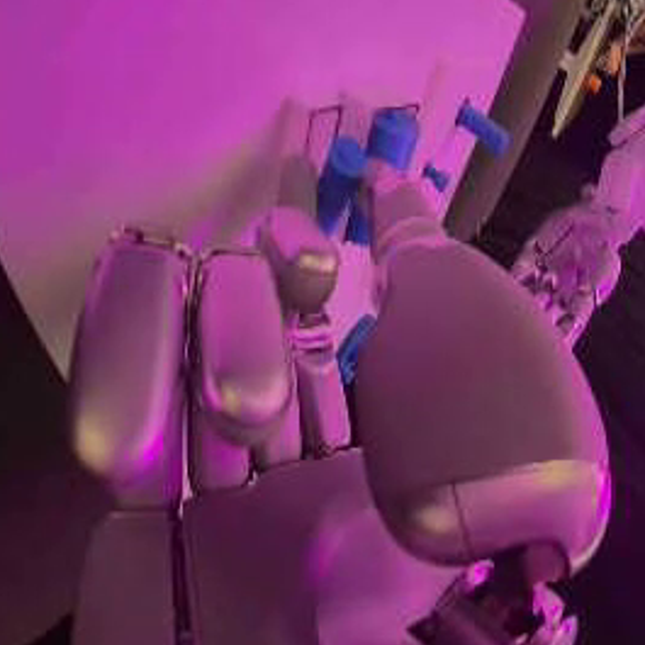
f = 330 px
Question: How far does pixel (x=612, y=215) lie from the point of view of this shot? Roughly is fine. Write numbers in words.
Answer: Two hundred fifty-four millimetres

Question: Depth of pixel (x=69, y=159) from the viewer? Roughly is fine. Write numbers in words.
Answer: Seventy-four millimetres

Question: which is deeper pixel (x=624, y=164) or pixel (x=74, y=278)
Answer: Pixel (x=624, y=164)

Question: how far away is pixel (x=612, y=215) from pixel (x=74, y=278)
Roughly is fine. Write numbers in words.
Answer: Four hundred thirty millimetres

